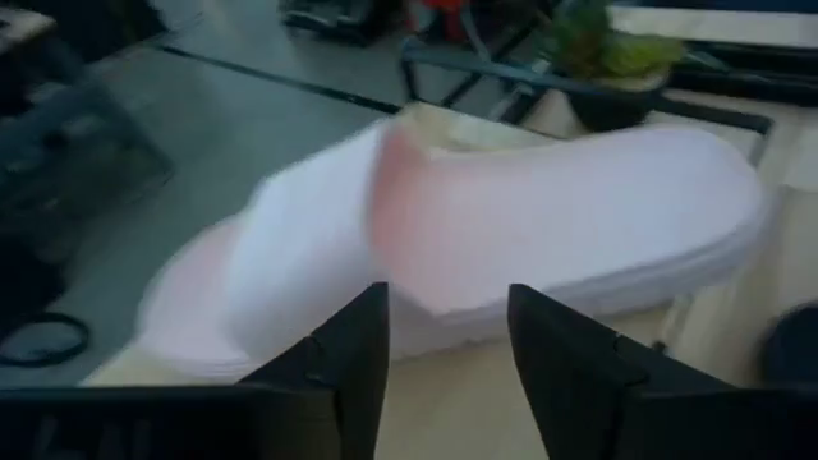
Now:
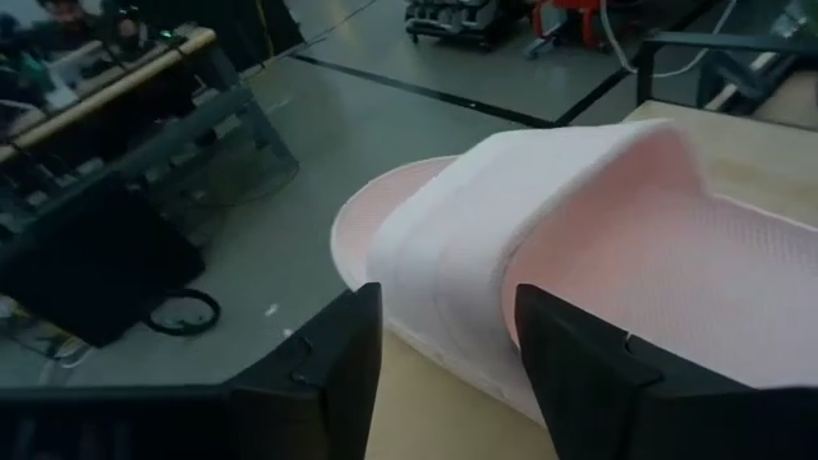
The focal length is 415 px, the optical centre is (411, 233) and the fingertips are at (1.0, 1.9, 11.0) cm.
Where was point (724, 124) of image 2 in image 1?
[452, 115]
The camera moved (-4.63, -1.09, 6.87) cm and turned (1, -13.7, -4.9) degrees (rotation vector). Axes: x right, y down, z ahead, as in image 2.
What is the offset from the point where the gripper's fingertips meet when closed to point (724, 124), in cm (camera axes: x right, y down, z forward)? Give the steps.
Match in image 1: (452, 115)
Lens distortion: small
Corrected for the turn = (452, 115) rotated by (-1, 13.7, 4.9) degrees = (567, 125)
Parallax in x = 567 − 724 = -157 px
Pixels from centre = 567 − 411 = 156 px
Depth = (focal length × move right − pixels from centre × move ahead) / parallax = (415 × (-4.63) − 156 × 6.87) / (-157) = (-1921.45 − 1071.72) / (-157) = -2993.17 / (-157) = 19.1 cm
Right of the camera ≈ 14.6 cm
Down from the camera ≈ -5.1 cm
Offset = (right, down, depth) − fingertips = (14.6, -5.1, 19.1) − (1.0, 1.9, 11.0) = (13.6, -7.0, 8.1) cm
Would the fingertips close on that exact spot? no
